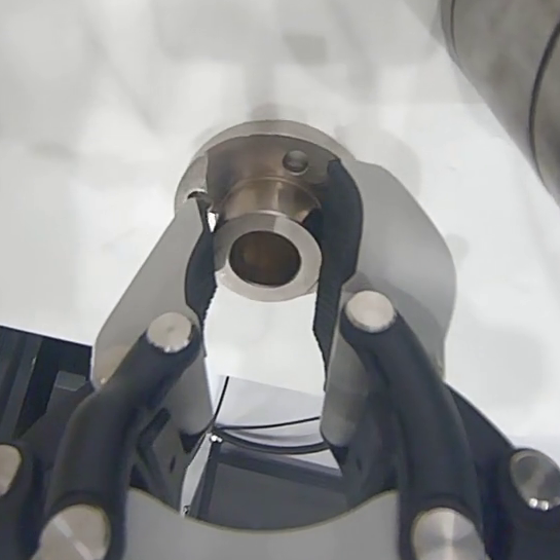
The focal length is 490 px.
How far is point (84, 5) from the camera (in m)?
0.116
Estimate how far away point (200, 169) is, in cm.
13.0
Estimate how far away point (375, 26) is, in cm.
11.2
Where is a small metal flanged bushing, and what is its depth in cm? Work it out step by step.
Position in the image: (256, 258)
Opposite edges: (233, 290), (275, 121)
Size in the image = √((275 − 233)² + (290 − 121)²) = 174 px
Physical size ≈ 4.6 cm
Distance from the camera = focal length × physical size ÷ size in the image = 490 × 4.6 ÷ 174 = 13.0 cm
